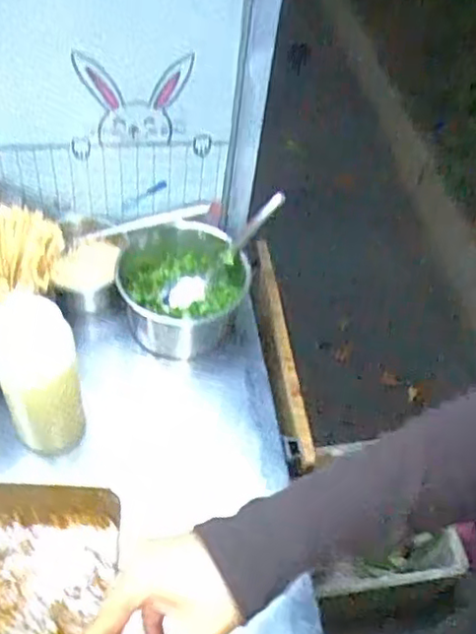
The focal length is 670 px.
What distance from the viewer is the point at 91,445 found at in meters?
0.81

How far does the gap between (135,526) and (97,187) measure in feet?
1.38

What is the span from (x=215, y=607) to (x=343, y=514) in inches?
3.91

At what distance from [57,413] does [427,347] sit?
1.526 ft

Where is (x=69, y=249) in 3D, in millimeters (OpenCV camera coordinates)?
(-179, -71, 705)

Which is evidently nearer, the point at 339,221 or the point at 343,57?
the point at 343,57

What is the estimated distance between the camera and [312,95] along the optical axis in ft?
2.11

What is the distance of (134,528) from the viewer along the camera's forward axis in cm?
82.5

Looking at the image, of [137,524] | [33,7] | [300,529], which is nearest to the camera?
[300,529]

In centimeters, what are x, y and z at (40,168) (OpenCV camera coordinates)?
(-19.8, -14.8, 67.2)

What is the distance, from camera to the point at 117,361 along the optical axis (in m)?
0.78

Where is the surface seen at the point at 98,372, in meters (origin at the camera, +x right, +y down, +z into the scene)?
(-0.166, 0.066, 0.784)

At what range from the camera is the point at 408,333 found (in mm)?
831

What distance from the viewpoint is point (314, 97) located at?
64.7cm

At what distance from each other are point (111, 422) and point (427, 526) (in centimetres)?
48.6

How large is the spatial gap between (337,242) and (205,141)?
0.20m

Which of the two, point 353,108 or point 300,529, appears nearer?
point 300,529

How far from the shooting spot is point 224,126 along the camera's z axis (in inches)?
26.40

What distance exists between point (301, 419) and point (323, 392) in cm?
21.1

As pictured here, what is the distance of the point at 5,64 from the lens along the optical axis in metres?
0.58

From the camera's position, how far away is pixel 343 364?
2.838 ft

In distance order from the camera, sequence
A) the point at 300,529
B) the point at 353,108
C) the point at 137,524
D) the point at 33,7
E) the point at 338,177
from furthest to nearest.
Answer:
the point at 137,524, the point at 338,177, the point at 353,108, the point at 33,7, the point at 300,529
